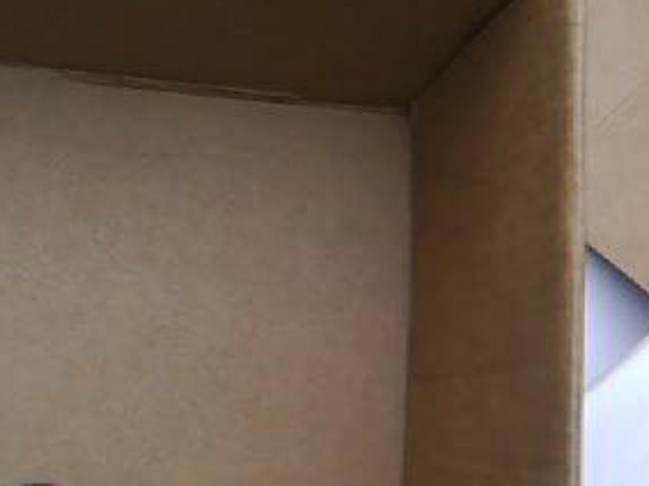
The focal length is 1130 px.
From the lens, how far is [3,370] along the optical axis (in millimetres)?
287

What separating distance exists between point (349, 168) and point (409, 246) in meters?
0.03

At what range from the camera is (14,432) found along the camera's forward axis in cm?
28.4

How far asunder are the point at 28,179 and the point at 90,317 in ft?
0.13

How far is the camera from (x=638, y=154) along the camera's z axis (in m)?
0.41

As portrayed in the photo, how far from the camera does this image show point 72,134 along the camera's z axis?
0.994ft

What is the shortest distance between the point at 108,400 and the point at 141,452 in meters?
0.01

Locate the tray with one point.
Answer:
[478, 432]

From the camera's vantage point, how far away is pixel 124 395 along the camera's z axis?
0.29 m

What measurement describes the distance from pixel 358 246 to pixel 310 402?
4.4 centimetres

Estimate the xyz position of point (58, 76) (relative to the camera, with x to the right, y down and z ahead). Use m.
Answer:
(-0.070, -0.044, 0.306)

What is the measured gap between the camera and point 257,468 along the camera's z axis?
0.952 ft

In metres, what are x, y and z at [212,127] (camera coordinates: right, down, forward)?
(-0.030, -0.031, 0.308)

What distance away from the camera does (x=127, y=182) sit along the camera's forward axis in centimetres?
30.2

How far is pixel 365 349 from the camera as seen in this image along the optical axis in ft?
0.99
